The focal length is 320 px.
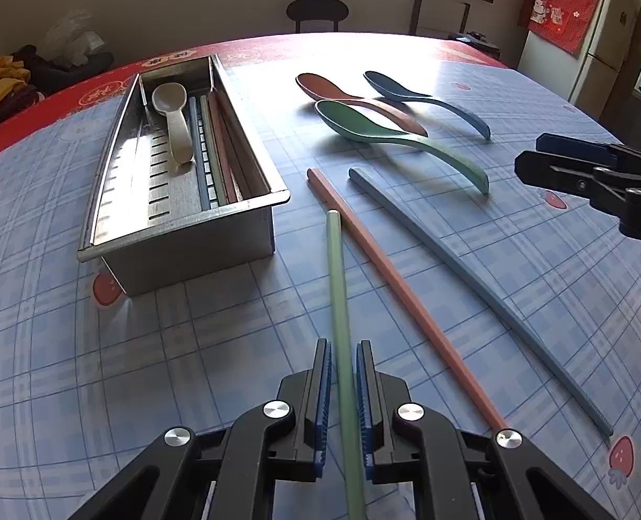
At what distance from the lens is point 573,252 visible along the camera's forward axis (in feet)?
0.583

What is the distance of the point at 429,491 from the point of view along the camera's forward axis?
0.049 m

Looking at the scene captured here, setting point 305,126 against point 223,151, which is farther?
point 305,126

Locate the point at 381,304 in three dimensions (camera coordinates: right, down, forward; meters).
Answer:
(0.028, 0.021, 0.148)

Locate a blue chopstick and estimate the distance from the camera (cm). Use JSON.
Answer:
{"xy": [474, 284], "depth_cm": 15.4}

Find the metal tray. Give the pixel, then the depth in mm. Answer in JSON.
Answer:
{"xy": [175, 226], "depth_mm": 119}

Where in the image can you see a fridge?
[601,48]

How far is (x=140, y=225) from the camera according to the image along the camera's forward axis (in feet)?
0.573

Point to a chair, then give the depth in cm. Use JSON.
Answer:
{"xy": [317, 11], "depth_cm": 99.8}

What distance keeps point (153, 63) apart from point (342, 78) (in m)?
0.346

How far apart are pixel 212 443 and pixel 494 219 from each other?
0.203 meters

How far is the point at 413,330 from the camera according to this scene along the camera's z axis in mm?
139

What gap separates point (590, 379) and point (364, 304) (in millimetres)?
133

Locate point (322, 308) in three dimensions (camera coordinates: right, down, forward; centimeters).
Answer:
(0.1, 2.2, 14.6)

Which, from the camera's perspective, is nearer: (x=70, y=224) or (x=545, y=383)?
(x=545, y=383)

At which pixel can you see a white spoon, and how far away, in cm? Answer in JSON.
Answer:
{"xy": [173, 121], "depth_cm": 22.3}

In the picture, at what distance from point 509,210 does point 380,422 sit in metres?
0.189

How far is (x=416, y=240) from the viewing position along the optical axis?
0.176 metres

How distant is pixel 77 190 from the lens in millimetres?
199

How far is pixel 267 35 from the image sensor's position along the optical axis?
106.9 centimetres

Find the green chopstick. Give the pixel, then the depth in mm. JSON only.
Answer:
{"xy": [339, 284], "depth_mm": 151}

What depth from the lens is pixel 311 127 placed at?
10.05 inches

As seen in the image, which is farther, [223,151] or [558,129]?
[558,129]
